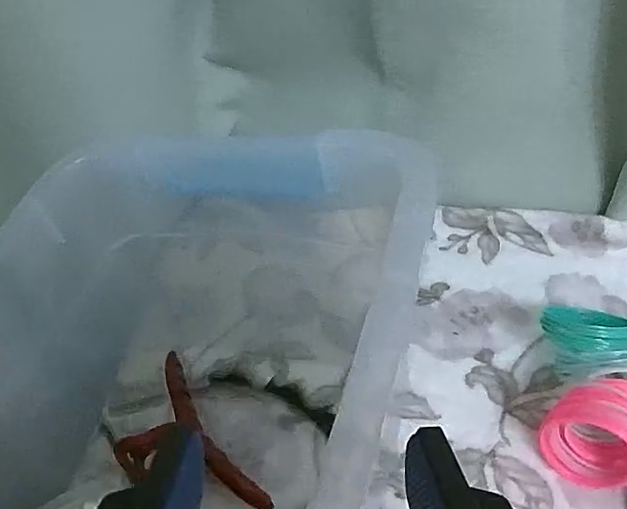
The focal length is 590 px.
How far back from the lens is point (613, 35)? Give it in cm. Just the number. 30.9
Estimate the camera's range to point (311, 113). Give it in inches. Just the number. 16.2
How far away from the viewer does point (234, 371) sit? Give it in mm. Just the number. 380
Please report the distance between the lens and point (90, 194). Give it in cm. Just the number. 30.4
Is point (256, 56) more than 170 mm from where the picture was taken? yep
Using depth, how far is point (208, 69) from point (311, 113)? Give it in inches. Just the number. 3.5
